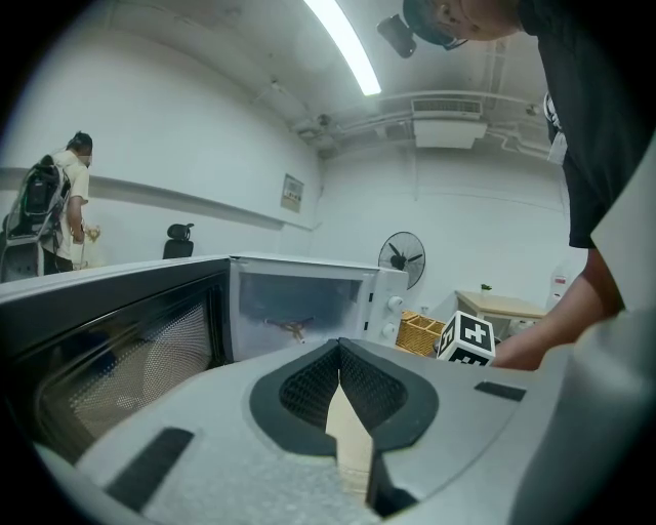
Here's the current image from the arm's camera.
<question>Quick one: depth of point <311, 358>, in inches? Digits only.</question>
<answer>3.2</answer>
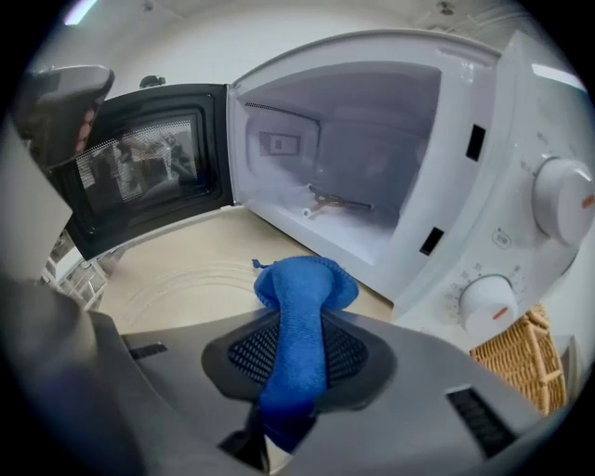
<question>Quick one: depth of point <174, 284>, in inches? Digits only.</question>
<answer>5.5</answer>
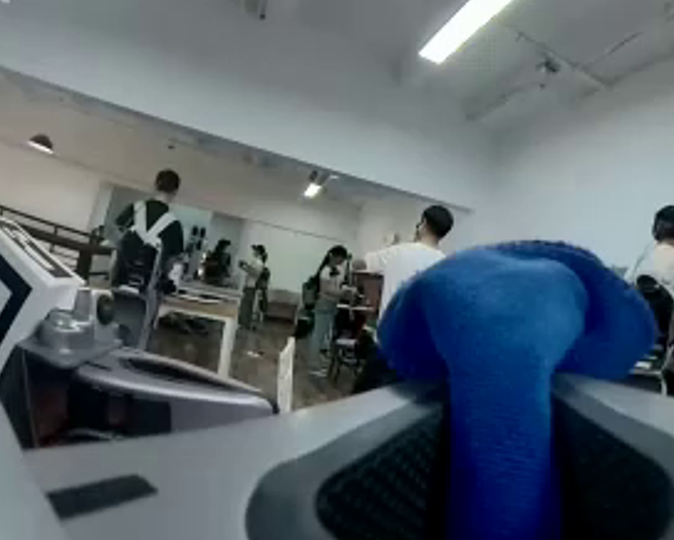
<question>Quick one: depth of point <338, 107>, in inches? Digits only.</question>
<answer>137.3</answer>
